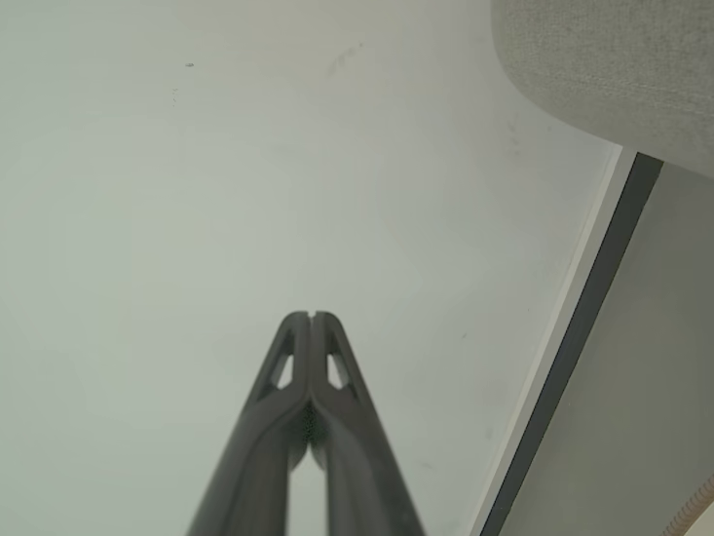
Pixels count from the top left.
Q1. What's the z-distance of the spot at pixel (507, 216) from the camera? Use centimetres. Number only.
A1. 65

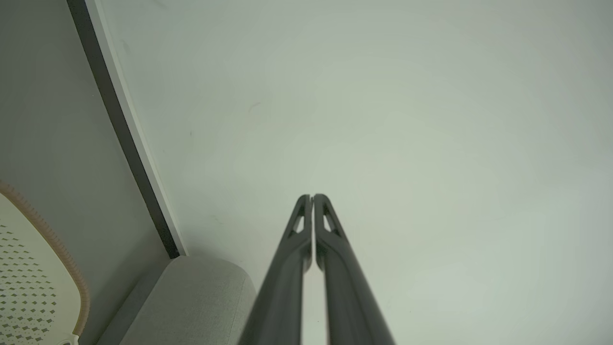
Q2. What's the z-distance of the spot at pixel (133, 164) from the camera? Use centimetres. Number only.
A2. 65

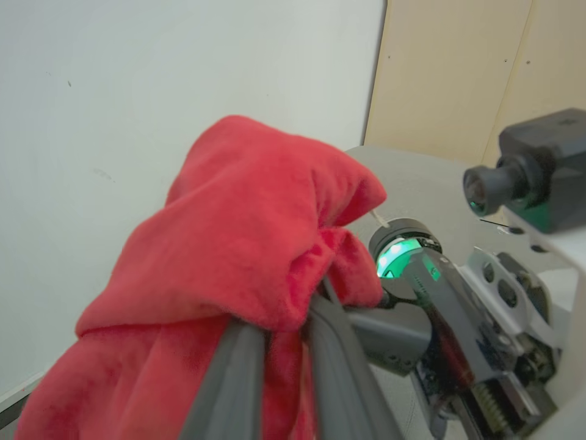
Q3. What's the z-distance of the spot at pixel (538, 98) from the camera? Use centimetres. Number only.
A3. 122

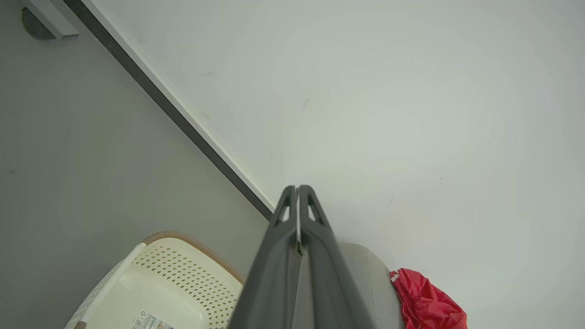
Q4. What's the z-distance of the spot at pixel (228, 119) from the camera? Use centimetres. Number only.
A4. 66

